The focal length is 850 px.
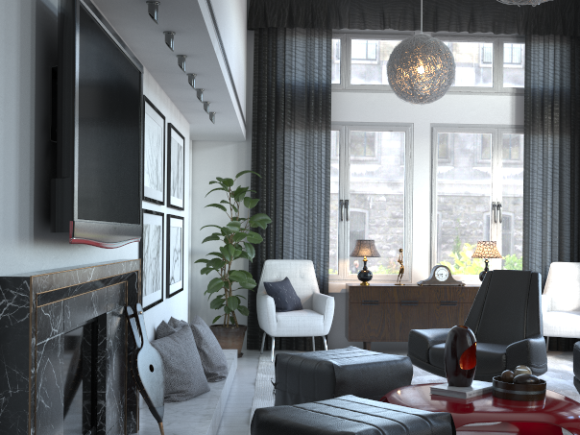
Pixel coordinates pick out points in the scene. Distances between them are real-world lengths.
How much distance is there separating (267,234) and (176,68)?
3.36 metres

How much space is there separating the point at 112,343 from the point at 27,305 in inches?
51.9

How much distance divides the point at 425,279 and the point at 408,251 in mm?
405

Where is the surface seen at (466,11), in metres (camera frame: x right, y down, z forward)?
(1.60, -1.87, 7.69)

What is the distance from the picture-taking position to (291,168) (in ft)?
25.2

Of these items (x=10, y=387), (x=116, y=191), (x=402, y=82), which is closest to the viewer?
(x=10, y=387)

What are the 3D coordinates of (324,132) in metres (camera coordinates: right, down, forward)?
(0.31, -0.77, 7.71)

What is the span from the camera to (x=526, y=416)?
352cm

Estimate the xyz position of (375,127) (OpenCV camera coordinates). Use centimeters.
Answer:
(79, -83, 781)

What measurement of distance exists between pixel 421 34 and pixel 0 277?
469 centimetres

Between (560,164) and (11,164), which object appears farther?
(560,164)

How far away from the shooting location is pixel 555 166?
7.70m

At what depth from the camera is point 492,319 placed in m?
5.54

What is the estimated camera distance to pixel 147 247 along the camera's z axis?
444 centimetres

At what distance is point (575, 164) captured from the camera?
25.4 feet

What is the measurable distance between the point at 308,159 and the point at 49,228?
16.9 feet

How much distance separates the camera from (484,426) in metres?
4.34

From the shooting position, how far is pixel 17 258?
230 centimetres

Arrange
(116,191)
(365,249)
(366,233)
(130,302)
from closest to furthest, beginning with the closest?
(116,191) < (130,302) < (365,249) < (366,233)

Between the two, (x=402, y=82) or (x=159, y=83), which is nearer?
(x=159, y=83)

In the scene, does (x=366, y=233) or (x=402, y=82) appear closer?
(x=402, y=82)

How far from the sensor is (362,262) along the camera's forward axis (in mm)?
7808

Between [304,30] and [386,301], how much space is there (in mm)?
2526
